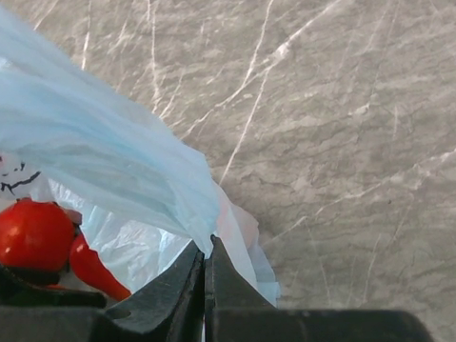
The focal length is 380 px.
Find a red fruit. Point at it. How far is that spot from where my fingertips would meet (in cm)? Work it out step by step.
Where the fingertips would meet: pixel (206, 246), depth ≈ 14.9 cm
Red fruit: pixel (31, 234), depth ≈ 31.3 cm
Ahead = object depth - fingertip depth = 31.3 - 14.9 = 16.4 cm
Right of the fingertips ≈ -15.3 cm
Down from the fingertips ≈ 1.1 cm
Distance = sqrt(ahead^2 + right^2 + down^2) = sqrt(16.4^2 + (-15.3)^2 + 1.1^2) = 22.5 cm
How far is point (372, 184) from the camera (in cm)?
27.9
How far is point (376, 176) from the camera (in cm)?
28.0
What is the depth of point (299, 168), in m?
0.308
